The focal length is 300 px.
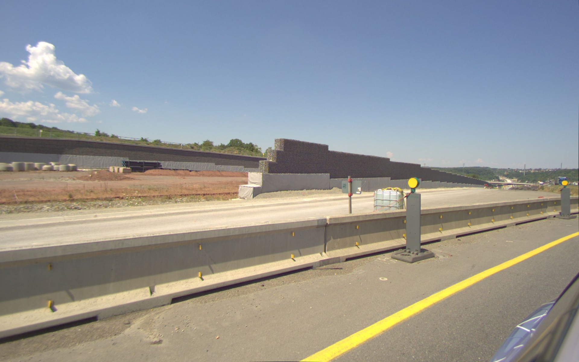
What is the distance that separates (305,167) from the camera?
2915cm

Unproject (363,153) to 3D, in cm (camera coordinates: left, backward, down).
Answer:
(-1043, -4003, -313)

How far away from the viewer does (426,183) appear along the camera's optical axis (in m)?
66.9

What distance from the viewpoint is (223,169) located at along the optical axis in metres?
74.3

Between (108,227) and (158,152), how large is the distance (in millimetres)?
56858

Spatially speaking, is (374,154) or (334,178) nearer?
(334,178)

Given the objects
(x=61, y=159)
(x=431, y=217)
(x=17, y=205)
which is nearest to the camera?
(x=431, y=217)

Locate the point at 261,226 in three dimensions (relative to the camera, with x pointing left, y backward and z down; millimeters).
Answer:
(764, -9531, 1489)

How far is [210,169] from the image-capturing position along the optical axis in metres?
71.0

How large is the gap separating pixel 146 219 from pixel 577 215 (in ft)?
53.8

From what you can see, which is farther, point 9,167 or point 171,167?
point 171,167

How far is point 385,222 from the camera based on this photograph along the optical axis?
6.10 metres

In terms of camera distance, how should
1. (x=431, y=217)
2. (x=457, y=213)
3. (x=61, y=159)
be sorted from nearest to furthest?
(x=431, y=217) → (x=457, y=213) → (x=61, y=159)

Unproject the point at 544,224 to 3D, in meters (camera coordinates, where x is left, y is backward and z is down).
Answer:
(-8.50, -9.84, 1.48)

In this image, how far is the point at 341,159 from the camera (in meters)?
35.1

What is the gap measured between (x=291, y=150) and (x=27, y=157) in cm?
4225

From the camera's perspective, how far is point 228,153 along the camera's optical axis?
249 feet

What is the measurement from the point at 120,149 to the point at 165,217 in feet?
171

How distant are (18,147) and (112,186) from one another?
28.4 meters

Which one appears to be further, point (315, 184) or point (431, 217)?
point (315, 184)

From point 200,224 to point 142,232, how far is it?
1.95m

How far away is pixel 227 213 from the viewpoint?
1220 cm

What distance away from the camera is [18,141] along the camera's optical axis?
43545 millimetres
